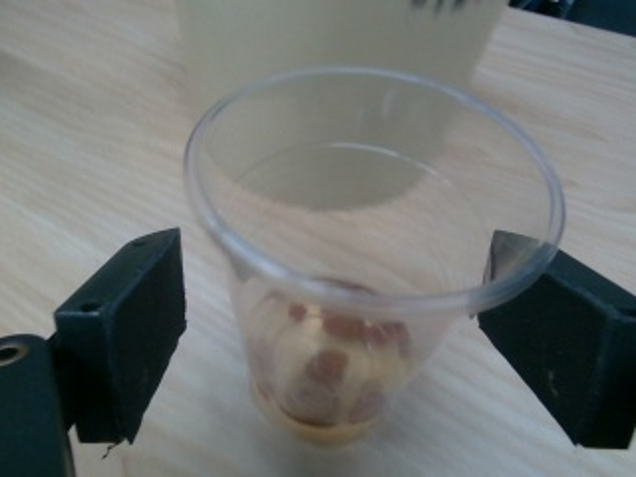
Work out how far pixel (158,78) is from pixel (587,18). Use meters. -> 0.906
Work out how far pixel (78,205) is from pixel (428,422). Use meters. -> 0.172
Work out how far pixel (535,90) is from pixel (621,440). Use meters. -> 0.289
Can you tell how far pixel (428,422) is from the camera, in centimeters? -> 14.3
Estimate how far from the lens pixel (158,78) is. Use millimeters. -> 271
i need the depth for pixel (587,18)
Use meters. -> 0.855
